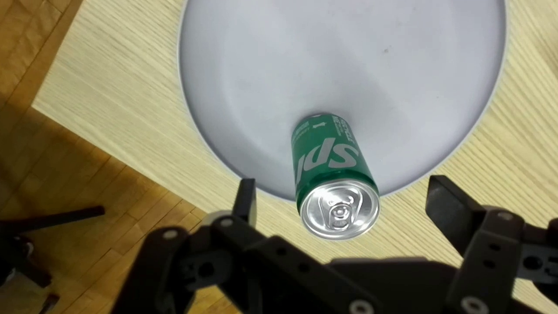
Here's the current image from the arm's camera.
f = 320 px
more distant of the plate located at (261,48) / the can located at (329,152): The plate
point (377,139) range from camera: 29.9 centimeters
farther from lens, point (421,290) or point (92,140): Point (92,140)
